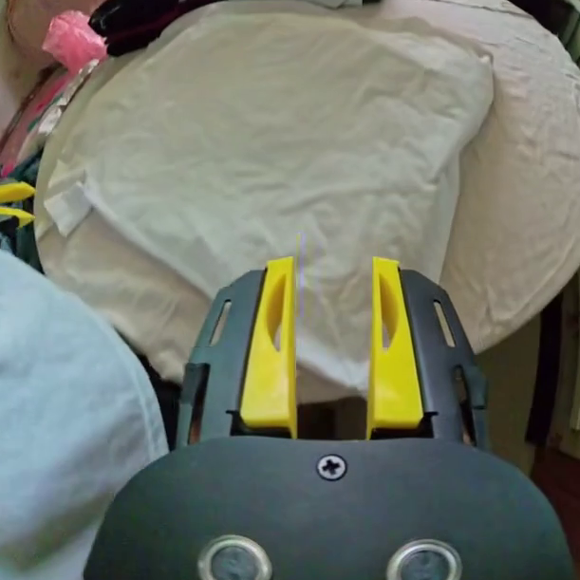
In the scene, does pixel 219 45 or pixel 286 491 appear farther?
pixel 219 45

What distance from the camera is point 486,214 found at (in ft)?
0.814

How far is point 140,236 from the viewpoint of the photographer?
346mm

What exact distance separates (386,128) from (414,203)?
0.121m

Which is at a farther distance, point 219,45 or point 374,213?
point 219,45

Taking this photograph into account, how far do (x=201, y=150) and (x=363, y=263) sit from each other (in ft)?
0.945

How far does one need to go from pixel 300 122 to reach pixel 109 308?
1.214ft

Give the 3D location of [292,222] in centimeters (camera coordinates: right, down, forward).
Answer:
(0.2, -7.7, 29.8)

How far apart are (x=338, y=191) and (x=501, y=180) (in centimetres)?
21.7

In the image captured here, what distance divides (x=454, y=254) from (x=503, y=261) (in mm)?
64

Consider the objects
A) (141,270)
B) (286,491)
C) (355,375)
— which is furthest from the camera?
(141,270)

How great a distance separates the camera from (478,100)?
275 millimetres

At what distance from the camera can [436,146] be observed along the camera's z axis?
0.276m

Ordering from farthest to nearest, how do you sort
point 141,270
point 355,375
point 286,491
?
point 141,270 → point 355,375 → point 286,491

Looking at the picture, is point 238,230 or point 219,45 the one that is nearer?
point 238,230

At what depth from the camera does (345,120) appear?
1.025 ft

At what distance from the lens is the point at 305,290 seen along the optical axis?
28.0 centimetres

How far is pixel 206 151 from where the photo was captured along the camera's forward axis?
1.154 feet

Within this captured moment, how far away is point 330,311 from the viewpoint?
0.270 m

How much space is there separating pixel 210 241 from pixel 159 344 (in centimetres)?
14.0

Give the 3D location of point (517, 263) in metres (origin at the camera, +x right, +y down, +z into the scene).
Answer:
(0.258, -0.025, 0.231)

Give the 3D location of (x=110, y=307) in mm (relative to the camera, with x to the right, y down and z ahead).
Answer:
(-251, 28, 331)

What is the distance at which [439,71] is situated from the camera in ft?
0.982
